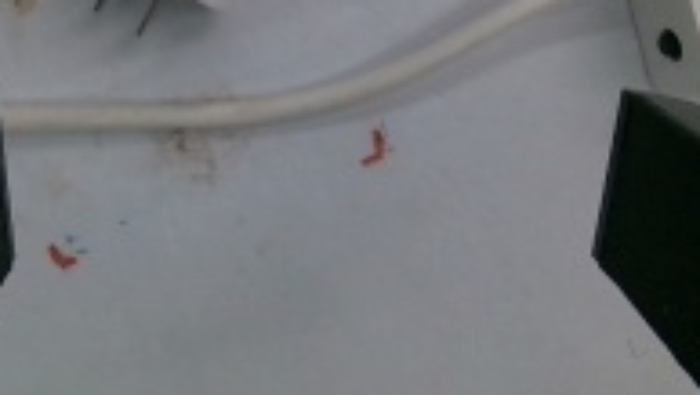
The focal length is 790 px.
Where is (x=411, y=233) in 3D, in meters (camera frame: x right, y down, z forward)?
(0.017, 0.010, 0.239)

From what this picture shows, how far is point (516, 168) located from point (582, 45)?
0.131 ft

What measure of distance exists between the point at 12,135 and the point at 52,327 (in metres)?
0.058

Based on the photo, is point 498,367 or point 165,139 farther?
point 498,367

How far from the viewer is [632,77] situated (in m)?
0.240

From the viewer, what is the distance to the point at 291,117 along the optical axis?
0.738 feet

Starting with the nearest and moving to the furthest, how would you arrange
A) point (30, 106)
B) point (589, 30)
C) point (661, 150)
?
point (661, 150), point (30, 106), point (589, 30)

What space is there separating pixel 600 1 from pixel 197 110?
0.392 ft

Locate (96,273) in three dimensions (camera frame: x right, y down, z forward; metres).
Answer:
(-0.075, 0.023, 0.226)

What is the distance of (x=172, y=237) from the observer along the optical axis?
0.228 m

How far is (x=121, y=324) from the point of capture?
0.231 metres

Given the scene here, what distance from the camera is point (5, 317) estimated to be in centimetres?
22.4

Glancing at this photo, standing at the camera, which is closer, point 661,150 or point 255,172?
point 661,150

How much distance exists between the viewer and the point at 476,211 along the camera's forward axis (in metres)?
0.241

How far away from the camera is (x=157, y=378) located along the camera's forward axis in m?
0.236

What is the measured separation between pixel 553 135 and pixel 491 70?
2.7 centimetres

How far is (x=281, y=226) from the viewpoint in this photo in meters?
0.232
